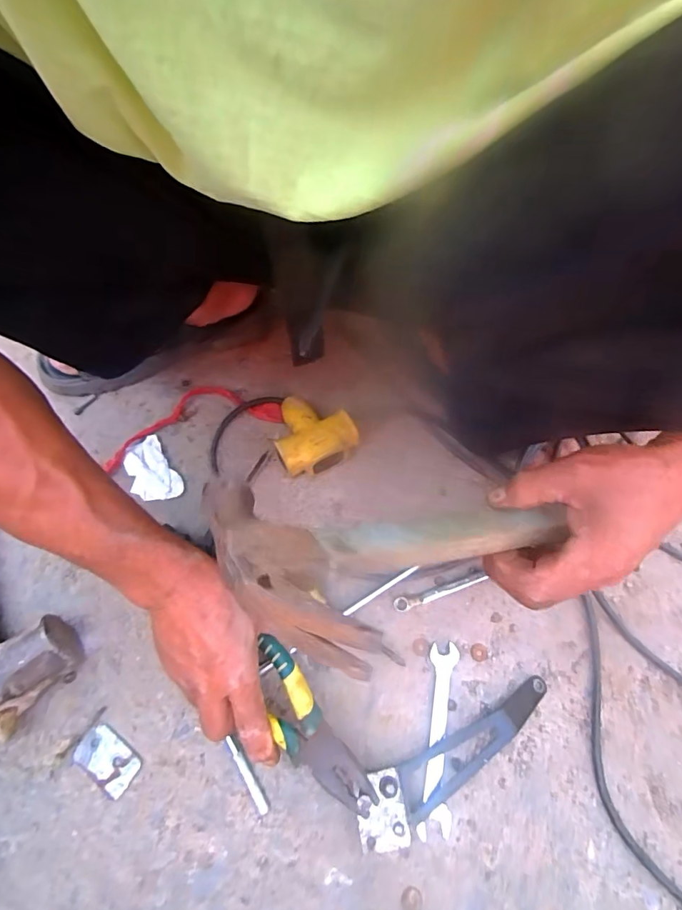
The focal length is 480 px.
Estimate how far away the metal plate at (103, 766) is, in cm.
39.5
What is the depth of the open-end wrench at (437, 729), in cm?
40.1
